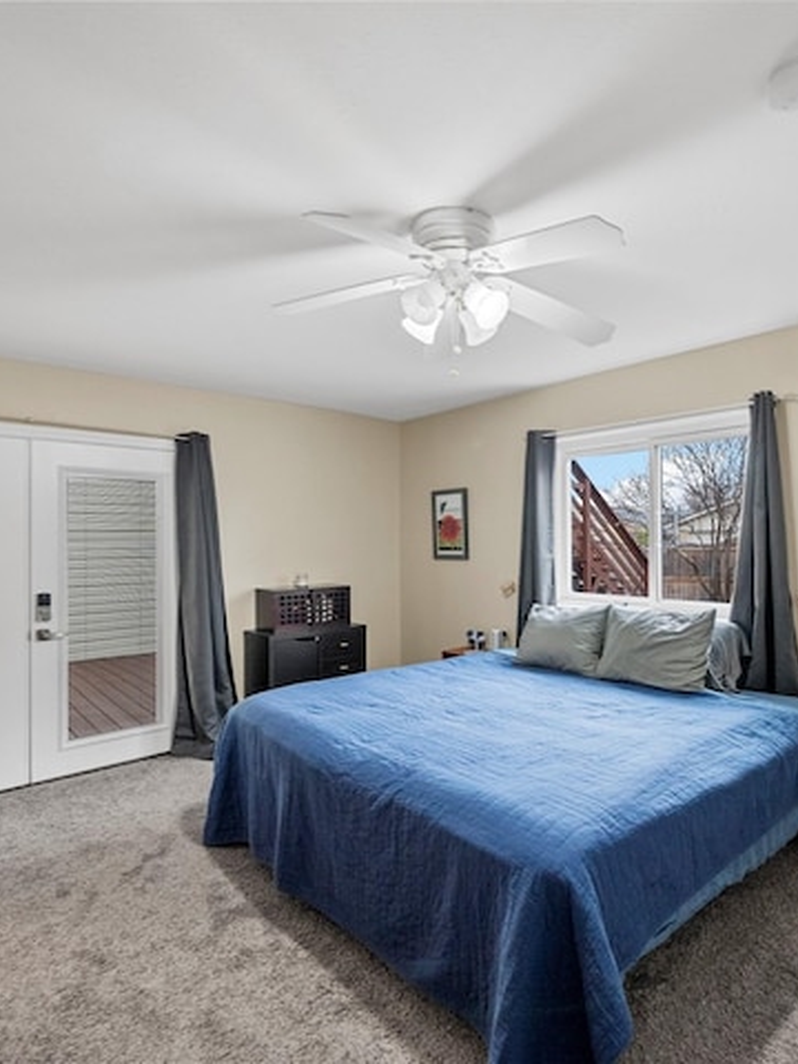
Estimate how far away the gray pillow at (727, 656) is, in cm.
314.6
